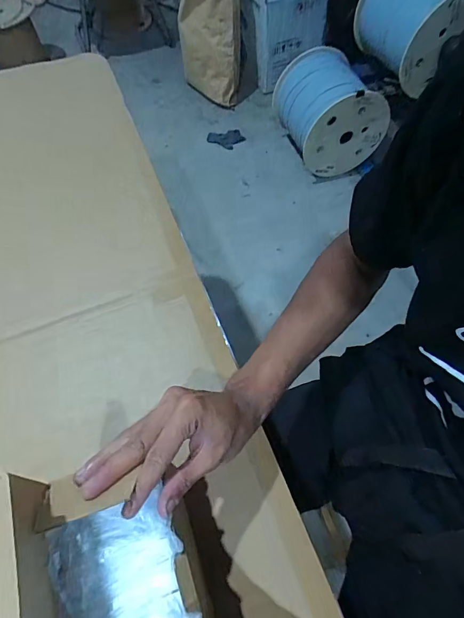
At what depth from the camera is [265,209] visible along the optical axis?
1.531 metres

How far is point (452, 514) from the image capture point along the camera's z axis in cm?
37.5

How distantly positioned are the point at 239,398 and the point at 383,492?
19.3 cm

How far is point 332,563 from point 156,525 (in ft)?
0.987

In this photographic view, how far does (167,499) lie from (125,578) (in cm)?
6.4

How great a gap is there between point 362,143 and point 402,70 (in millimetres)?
268

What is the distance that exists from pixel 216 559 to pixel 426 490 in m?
0.216

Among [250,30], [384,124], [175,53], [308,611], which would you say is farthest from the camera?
[175,53]

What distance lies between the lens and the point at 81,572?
29.7cm

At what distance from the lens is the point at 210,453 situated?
337 mm

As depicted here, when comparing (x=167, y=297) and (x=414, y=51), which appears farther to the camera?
(x=414, y=51)

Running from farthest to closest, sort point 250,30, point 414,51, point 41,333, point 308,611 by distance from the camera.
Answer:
point 250,30 > point 414,51 > point 41,333 > point 308,611

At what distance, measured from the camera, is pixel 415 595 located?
0.414 meters

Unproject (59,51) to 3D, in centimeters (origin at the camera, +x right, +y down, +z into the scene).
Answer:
(-89.3, -133.5, 205.5)

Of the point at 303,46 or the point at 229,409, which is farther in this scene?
the point at 303,46

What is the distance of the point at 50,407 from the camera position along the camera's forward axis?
1.560ft

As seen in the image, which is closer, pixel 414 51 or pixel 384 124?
pixel 414 51

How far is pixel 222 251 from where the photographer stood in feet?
4.707

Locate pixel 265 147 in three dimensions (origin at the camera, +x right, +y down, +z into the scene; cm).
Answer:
(14.6, -70.8, 174.1)

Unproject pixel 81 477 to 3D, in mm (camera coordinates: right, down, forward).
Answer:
(-119, 133, 314)

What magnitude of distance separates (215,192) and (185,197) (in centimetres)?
12.3

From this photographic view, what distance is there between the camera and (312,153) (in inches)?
59.36

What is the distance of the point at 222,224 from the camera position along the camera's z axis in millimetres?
1498
